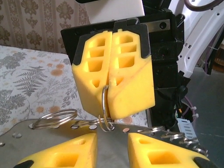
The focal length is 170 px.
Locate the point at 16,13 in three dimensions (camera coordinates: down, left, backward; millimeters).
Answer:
(-289, 389, -676)

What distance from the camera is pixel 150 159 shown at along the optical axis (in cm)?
6.9

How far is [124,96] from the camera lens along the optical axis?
0.293 ft

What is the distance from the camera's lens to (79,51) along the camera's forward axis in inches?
4.60

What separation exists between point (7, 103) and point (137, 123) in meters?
0.360

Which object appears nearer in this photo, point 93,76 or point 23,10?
point 93,76

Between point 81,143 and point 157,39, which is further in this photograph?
point 157,39

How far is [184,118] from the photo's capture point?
519mm

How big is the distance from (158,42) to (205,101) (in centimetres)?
52.3

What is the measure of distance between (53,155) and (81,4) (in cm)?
66.9

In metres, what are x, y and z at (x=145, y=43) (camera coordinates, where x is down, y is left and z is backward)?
(-0.026, -0.021, -0.108)

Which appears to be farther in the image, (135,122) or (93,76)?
(135,122)

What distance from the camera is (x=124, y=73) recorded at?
0.094 meters

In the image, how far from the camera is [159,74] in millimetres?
157

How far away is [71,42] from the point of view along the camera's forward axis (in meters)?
0.154

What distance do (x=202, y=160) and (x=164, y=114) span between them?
1.458 ft

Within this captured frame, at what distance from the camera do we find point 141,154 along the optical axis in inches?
2.69

